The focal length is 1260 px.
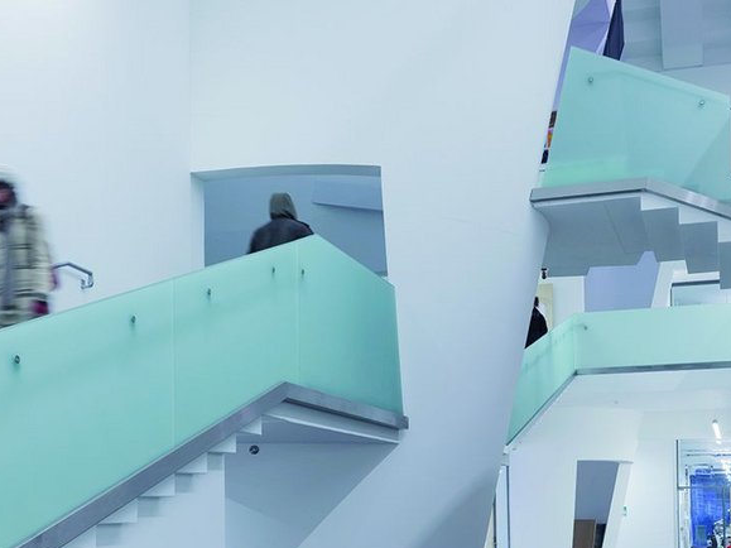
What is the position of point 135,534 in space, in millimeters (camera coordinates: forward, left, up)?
(9690, 1766, -2003)

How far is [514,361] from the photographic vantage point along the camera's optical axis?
471 inches

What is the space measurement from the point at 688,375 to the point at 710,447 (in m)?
21.0

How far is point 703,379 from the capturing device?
19.4 m

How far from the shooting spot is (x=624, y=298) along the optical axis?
22157mm

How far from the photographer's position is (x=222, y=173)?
485 inches

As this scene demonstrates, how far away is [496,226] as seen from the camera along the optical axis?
11.5 meters

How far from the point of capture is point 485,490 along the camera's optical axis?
12.0 meters

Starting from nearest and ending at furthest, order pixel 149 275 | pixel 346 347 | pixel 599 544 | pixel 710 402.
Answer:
pixel 346 347 → pixel 149 275 → pixel 710 402 → pixel 599 544

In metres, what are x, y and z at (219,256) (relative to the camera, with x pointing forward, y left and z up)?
(18.68, 2.17, 0.25)

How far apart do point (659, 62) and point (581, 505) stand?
12.5 metres

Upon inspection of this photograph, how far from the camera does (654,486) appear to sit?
31.2 m

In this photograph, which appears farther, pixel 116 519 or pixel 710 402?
pixel 710 402

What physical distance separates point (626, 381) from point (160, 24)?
10494mm

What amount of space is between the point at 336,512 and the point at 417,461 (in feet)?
2.82

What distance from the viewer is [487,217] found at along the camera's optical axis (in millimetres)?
11536

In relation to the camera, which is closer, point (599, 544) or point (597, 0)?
point (597, 0)

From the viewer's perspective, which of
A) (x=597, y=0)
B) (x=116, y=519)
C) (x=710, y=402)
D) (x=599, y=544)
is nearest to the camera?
(x=116, y=519)

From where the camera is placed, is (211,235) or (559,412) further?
(559,412)

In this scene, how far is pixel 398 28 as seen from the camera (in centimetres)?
1185

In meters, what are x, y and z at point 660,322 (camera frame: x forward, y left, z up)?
(18.09, -4.20, -0.69)

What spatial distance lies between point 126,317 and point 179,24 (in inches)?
251

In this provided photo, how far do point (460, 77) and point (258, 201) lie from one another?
691 centimetres
